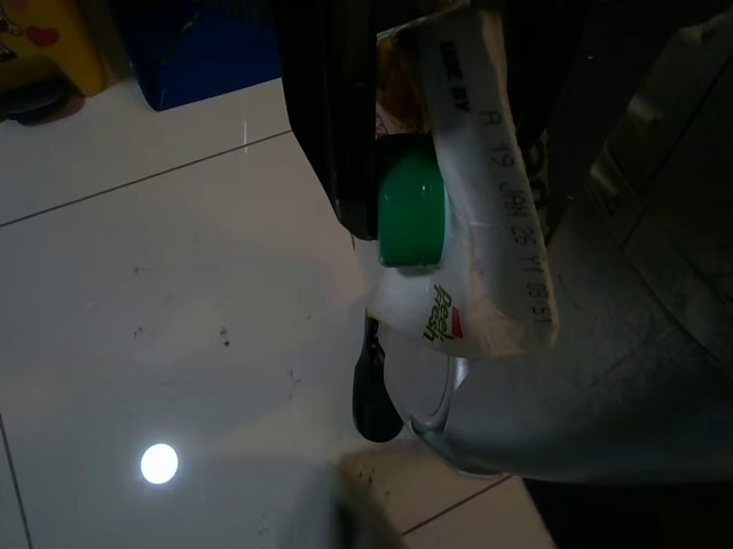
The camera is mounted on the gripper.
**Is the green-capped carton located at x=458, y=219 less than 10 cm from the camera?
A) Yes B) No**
A) Yes

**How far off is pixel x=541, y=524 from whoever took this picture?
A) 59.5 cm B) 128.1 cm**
A) 59.5 cm

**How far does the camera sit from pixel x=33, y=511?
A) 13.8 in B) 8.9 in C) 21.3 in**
C) 21.3 in

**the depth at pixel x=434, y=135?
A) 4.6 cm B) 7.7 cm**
B) 7.7 cm

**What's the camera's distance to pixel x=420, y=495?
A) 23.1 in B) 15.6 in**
A) 23.1 in

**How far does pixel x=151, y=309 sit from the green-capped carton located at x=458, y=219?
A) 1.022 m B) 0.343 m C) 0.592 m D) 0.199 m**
C) 0.592 m

